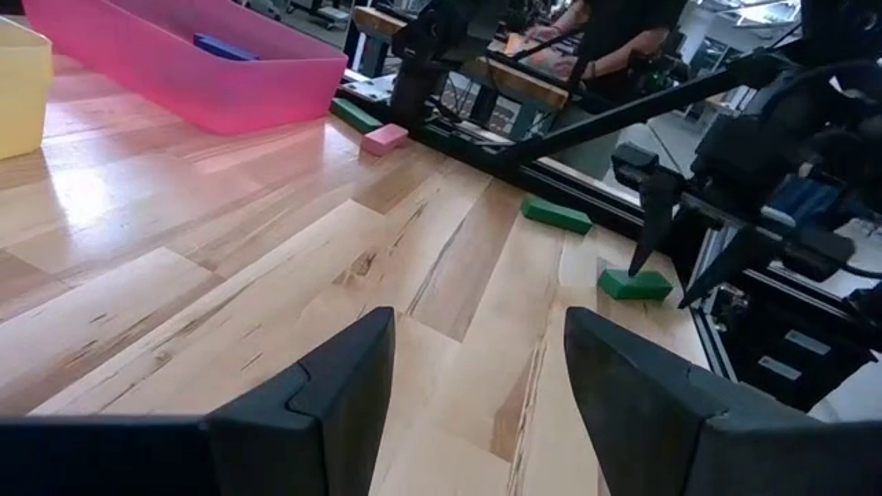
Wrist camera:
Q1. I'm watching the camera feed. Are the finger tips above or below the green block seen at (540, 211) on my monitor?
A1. Below

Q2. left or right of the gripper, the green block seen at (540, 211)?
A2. Right

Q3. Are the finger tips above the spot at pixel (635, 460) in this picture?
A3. Yep

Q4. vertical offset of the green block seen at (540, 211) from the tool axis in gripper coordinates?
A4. Down by 0.064 m

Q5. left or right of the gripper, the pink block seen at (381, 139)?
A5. Left

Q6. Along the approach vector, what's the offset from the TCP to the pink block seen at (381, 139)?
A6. 0.386 m

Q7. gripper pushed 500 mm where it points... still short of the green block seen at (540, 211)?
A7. Nope

